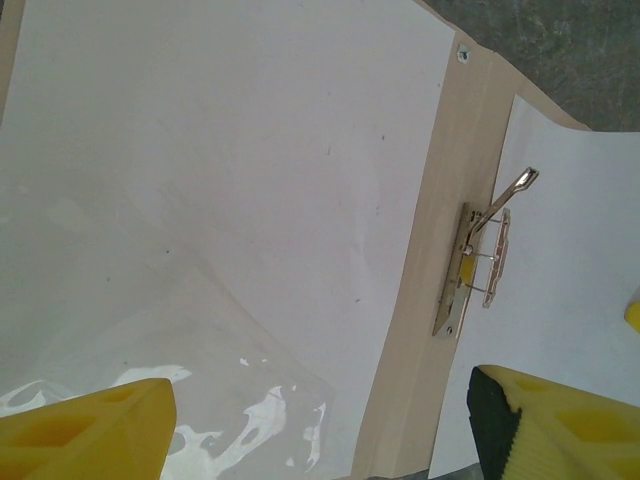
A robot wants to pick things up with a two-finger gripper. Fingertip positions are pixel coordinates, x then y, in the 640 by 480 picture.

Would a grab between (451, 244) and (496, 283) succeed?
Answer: Yes

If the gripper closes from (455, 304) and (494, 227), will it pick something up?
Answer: No

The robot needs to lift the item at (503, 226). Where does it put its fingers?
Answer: [[461, 253], [488, 245]]

